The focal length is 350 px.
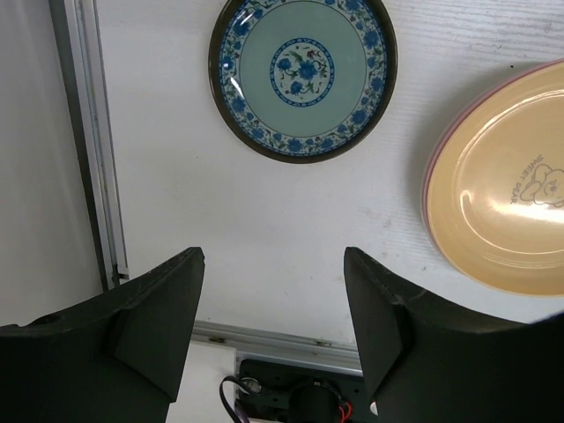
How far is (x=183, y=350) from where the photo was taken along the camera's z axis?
12.1 cm

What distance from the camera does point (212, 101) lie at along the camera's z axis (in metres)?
0.312

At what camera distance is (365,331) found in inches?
4.30

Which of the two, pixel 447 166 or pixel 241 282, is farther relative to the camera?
pixel 241 282

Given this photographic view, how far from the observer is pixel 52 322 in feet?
0.232

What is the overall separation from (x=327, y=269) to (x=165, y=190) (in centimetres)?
18.8

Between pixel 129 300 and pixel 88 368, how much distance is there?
0.025m

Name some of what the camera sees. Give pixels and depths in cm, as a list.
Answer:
- metal rail (88, 140): 35.8 cm
- teal plate (302, 75): 28.6 cm

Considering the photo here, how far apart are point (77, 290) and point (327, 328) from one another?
1.064ft

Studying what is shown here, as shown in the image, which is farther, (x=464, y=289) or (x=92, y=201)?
(x=92, y=201)

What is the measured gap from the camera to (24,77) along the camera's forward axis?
334 mm

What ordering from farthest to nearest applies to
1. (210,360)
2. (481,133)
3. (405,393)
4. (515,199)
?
(210,360), (515,199), (481,133), (405,393)

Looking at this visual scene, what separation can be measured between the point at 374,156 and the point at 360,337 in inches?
8.92

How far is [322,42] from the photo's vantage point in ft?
0.901

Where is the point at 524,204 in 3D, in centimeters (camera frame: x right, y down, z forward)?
(21.5, -1.1, 30.6)

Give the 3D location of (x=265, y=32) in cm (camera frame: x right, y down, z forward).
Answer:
(-1.5, -14.8, 27.6)

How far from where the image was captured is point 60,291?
0.415 meters

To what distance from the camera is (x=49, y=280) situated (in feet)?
1.297
